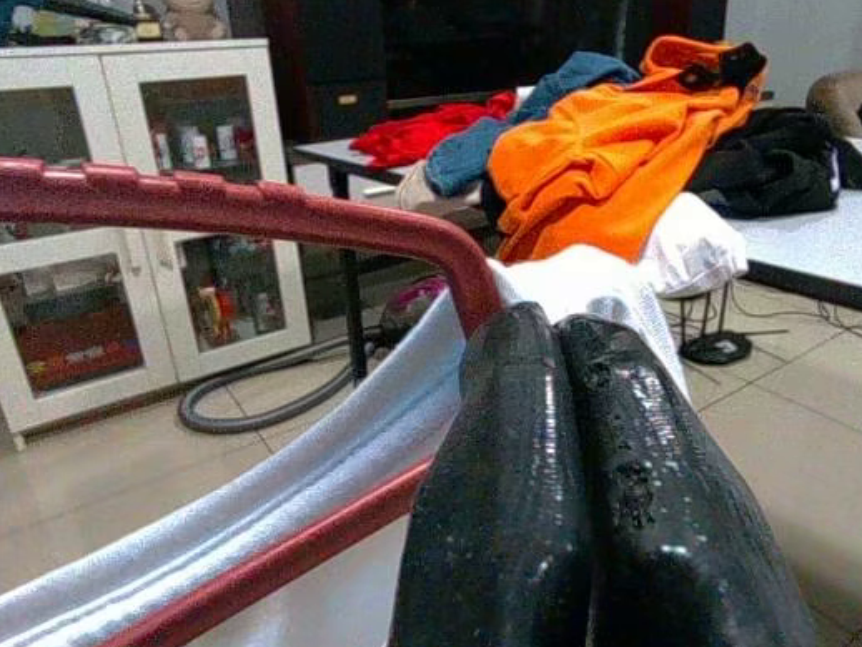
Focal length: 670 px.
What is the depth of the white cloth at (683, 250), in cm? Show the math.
Physical size: about 8.3 cm
Endpoints: (655, 226), (723, 285)
Apparent size = sqrt((723 - 655)^2 + (285 - 226)^2) = 90 px
Distance from the camera = focal length * physical size / apparent size = 670 * 8.3 / 90 = 61.8 cm
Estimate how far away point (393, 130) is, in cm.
106.4
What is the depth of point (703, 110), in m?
0.700
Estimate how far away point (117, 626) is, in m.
0.151
